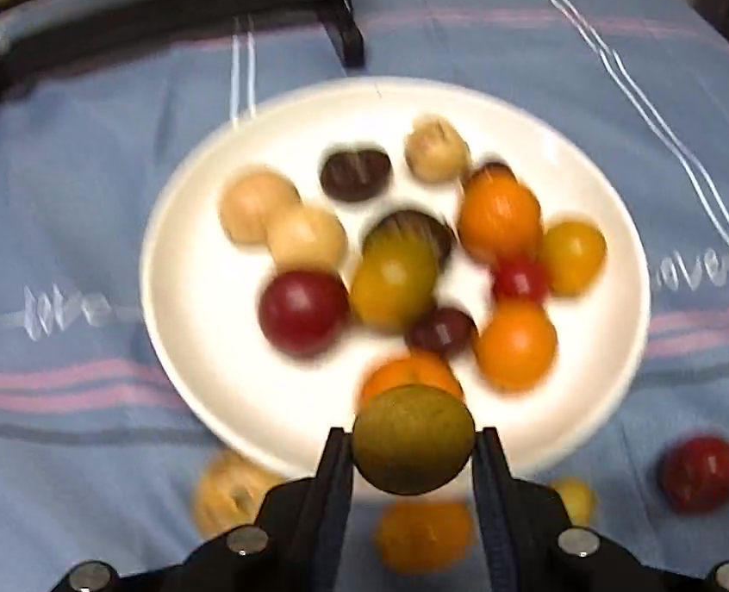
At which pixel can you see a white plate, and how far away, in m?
(569, 188), 0.290 m

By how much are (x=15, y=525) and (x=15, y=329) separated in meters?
0.112

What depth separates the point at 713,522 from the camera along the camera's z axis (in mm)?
199

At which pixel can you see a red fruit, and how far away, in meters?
(700, 473), 0.189 meters

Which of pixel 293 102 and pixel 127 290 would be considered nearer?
pixel 127 290

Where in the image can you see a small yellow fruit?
(576, 499)

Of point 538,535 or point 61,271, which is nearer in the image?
point 538,535

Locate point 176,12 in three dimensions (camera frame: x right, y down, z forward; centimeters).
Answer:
(-16.3, -23.8, 38.3)

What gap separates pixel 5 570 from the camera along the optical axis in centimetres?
18.4

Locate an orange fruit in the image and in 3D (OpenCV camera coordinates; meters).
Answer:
[424,536], at (0.021, 0.090, 0.182)

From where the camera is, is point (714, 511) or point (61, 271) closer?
point (714, 511)

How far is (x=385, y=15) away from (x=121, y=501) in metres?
0.435

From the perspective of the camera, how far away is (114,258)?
282mm

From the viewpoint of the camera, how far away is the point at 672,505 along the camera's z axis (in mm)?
205

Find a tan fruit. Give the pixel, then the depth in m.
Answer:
[230, 493], 0.192 m

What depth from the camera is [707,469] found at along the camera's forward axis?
18.7 centimetres

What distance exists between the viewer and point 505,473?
9.7 centimetres

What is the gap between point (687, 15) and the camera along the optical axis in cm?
48.4

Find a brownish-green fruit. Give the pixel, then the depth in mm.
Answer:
[413,441], 108 mm

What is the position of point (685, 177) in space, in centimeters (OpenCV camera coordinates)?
(22.6, -8.6, 32.0)

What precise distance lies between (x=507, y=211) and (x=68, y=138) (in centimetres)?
32.4

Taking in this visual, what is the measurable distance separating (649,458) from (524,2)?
431mm

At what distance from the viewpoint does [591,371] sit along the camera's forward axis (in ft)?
0.744
